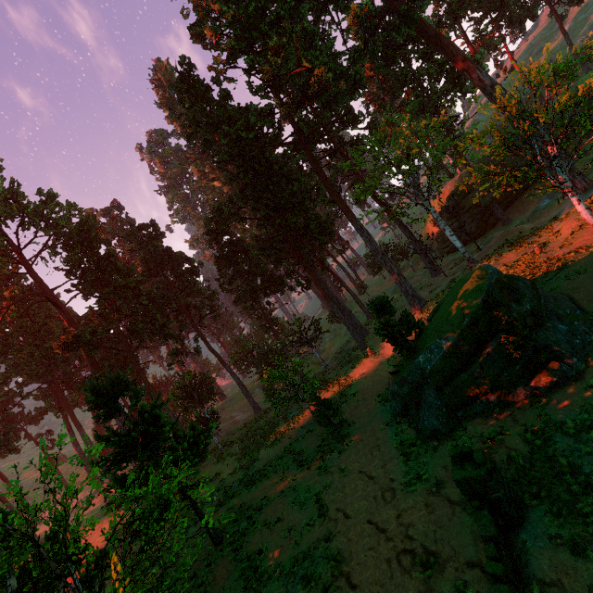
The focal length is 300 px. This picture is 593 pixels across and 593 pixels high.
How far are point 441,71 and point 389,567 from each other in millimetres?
42208

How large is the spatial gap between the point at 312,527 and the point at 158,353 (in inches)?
2359

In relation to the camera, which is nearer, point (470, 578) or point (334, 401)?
point (470, 578)

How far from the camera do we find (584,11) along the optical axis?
51.5m

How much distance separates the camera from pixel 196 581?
1488 cm

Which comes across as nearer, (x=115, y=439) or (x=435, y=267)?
(x=115, y=439)

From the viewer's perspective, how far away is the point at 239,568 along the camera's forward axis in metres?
14.3

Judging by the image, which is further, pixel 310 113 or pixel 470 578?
pixel 310 113

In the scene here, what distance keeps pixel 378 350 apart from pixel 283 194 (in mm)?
17542

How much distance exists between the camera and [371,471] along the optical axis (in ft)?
49.4

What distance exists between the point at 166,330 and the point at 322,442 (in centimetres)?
2290

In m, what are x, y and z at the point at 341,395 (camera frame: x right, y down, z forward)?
(3.73, 8.18, 24.58)

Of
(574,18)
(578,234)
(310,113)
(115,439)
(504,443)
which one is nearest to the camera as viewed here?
(504,443)

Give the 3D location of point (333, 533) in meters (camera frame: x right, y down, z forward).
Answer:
(1.61, 10.41, 13.04)

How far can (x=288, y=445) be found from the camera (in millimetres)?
22328

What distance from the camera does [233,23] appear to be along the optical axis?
24047 millimetres

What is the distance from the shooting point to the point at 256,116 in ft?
96.8

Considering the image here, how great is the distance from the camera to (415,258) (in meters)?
50.6

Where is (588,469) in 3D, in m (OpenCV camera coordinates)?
(8.91, 5.27, 9.04)

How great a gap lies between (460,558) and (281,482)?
11.6 meters

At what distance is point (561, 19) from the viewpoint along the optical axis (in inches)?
1497

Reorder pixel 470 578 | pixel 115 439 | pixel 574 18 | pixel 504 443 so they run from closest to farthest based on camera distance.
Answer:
pixel 470 578, pixel 504 443, pixel 115 439, pixel 574 18

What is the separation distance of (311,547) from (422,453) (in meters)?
6.53
